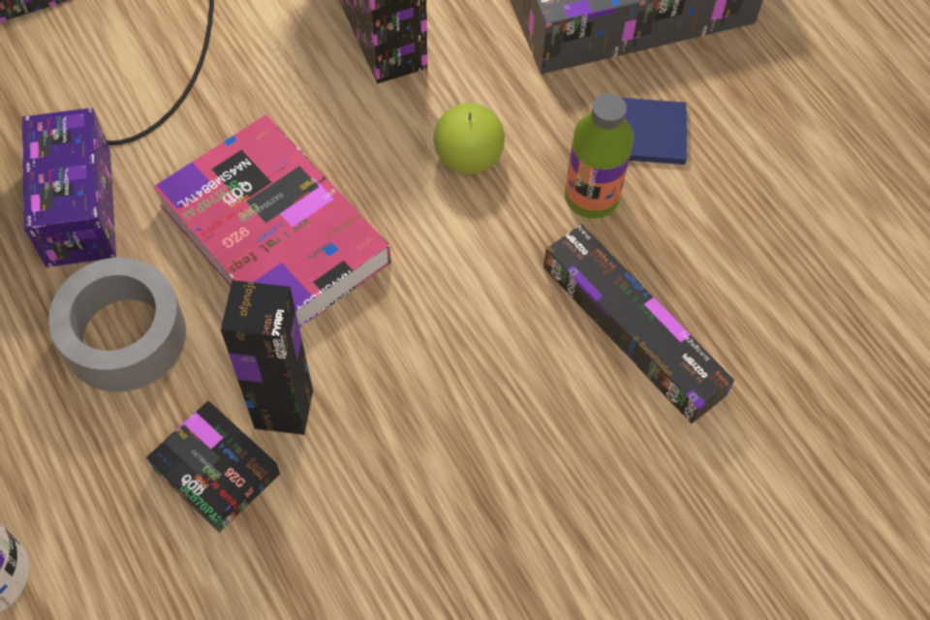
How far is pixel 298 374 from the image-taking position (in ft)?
3.46

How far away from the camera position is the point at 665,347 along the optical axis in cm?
112.9

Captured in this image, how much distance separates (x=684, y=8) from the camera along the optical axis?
1.29 m

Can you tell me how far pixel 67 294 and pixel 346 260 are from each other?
25.2 cm

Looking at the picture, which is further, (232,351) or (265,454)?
(265,454)

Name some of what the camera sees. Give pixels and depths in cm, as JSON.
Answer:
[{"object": "book", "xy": [273, 219], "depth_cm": 118.8}]

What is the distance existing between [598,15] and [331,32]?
0.28 meters

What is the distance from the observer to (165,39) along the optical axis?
4.355ft

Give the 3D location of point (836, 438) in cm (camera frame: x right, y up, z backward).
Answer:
(33.3, -11.5, -113.1)

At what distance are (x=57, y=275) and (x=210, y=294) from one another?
0.483 ft

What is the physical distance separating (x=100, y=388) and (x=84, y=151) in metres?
0.22

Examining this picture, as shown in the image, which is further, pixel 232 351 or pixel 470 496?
pixel 470 496

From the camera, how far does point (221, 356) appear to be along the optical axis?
1.16 metres

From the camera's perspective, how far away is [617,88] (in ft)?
4.29

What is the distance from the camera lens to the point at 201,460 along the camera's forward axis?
3.545 feet

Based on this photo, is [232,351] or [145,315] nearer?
[232,351]

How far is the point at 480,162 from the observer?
1.22 meters

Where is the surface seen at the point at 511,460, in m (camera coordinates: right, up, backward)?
(0.042, -0.133, -1.116)
